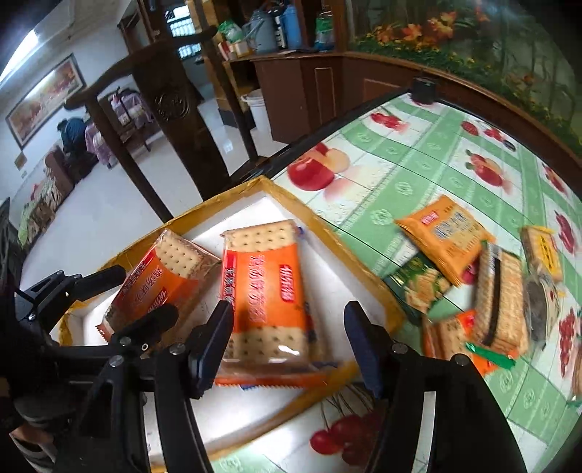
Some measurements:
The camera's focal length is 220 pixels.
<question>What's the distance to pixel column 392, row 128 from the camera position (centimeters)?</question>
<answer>30.3 centimeters from the camera.</answer>
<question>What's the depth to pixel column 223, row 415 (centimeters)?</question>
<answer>Approximately 12.7 centimeters.</answer>
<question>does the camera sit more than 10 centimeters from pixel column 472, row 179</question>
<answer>Yes</answer>
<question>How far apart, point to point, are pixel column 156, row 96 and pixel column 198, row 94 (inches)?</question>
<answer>I get 133.4 inches.</answer>
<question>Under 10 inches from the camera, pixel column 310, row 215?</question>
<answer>Yes</answer>
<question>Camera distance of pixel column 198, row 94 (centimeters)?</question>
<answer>The camera is 280.5 centimeters from pixel column 198, row 94.</answer>
